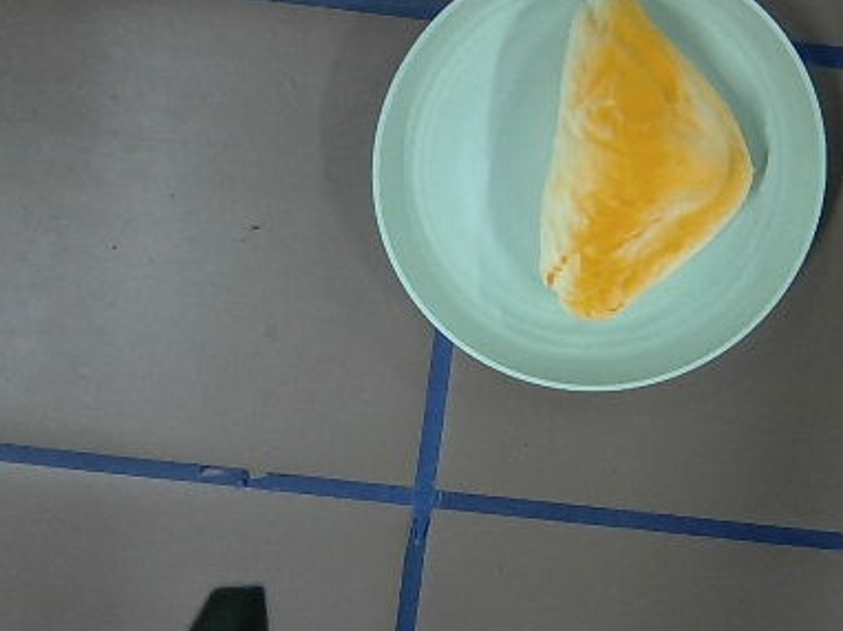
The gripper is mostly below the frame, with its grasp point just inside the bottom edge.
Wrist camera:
[INFO] L/R offset from the fingertips to the triangular pastry at 638,155: right 46 mm
[INFO] the green plate at 446,254 distance from fingertips: 317 mm
[INFO] EE-frame vertical error the triangular pastry at 638,155: up 60 mm
